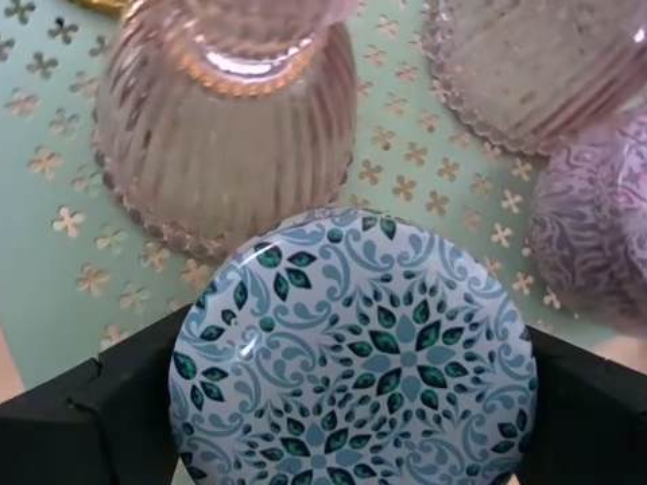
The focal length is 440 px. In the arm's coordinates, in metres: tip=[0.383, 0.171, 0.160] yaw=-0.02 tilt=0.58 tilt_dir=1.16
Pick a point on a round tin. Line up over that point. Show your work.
Round tin: at (353, 364)
Going straight down, the gripper lands at: (336, 322)
Gap right in the image ≈ -0.009 m (measured in the arm's xy plane; from this camera angle, the point appears right of the landing spot)
Gap up in the image ≈ -0.007 m
Image right, in the arm's axes = (cos(yaw), sin(yaw)) = (cos(-0.02), sin(-0.02)) = (1.000, -0.020)
Image up, in the arm's axes = (-sin(yaw), cos(yaw)) = (0.020, 1.000)
Move = gap right × image right + gap up × image up = -0.009 × (1.000, -0.020) + (-0.007) × (0.020, 1.000) = (-0.009, -0.007) m
New position = tip + move = (0.383, 0.171) + (-0.009, -0.007) = (0.374, 0.164) m
Length of the move = √((-0.009)² + (-0.007)²) = 0.011 m
Lined up before moving (within 0.02 m)? 0.011 < 0.02, so yes
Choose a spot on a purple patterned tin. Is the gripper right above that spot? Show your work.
Purple patterned tin: at (642, 231)
Going straight down, the gripper lands at: (336, 322)
Gap right in the image ≈ 0.058 m
Gap up in the image ≈ 0.019 m
Image right, in the arm's axes = (cos(yaw), sin(yaw)) = (cos(-0.02), sin(-0.02)) = (1.000, -0.020)
Image up, in the arm's axes = (-sin(yaw), cos(yaw)) = (0.020, 1.000)
Move = gap right × image right + gap up × image up = 0.058 × (1.000, -0.020) + 0.019 × (0.020, 1.000) = (0.058, 0.018) m
New position = tip + move = (0.383, 0.171) + (0.058, 0.018) = (0.441, 0.189) m
Length of the move = √(0.058² + 0.018²) = 0.061 m
Lined up (within 0.02 m)? 0.061 ≥ 0.02, so no
